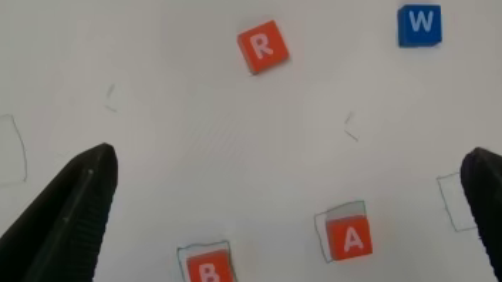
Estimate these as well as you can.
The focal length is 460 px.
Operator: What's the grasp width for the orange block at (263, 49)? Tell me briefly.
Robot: Something like 3.1 centimeters.
